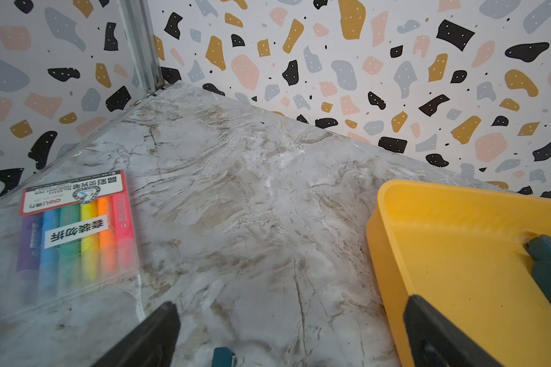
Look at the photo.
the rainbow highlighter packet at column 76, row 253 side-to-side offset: 0.20 metres left.
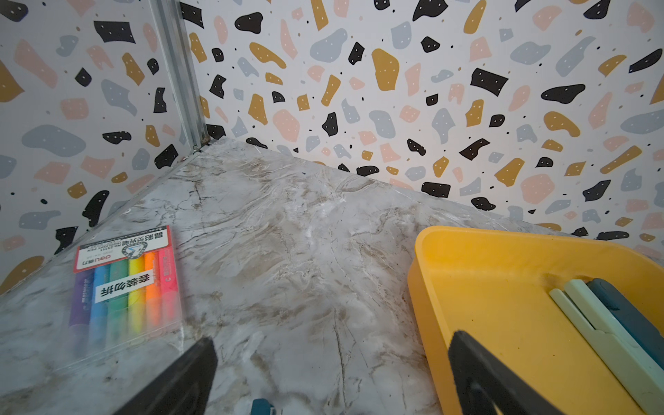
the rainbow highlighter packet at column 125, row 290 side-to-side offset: 0.21 metres left.
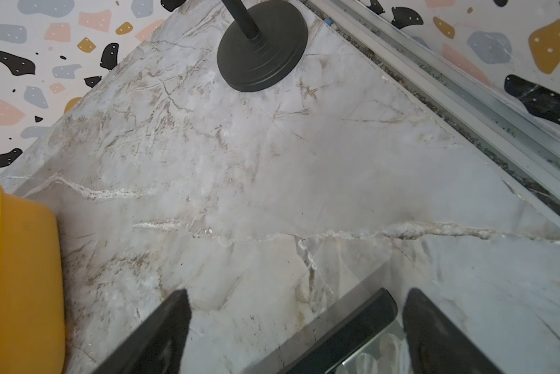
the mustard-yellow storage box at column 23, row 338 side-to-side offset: 0.24 metres left.
